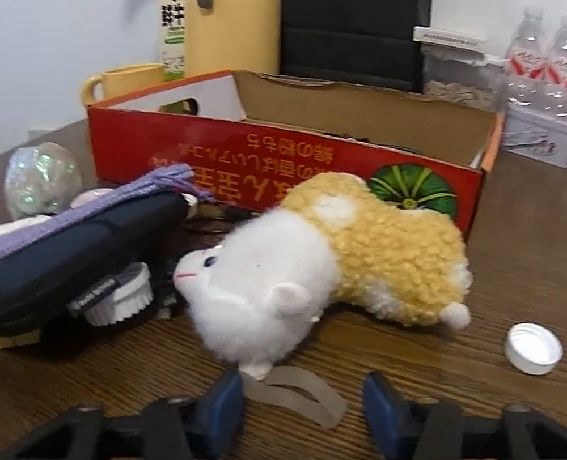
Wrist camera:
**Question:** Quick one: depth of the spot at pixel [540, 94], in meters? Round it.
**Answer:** 0.54 meters

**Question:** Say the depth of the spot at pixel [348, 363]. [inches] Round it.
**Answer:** 7 inches

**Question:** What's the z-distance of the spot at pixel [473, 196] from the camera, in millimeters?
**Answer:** 215 millimeters

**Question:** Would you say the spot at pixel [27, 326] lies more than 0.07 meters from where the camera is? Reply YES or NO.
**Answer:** YES

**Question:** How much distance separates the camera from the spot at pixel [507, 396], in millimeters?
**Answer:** 161 millimeters

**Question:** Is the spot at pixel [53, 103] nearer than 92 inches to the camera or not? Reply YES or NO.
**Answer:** YES

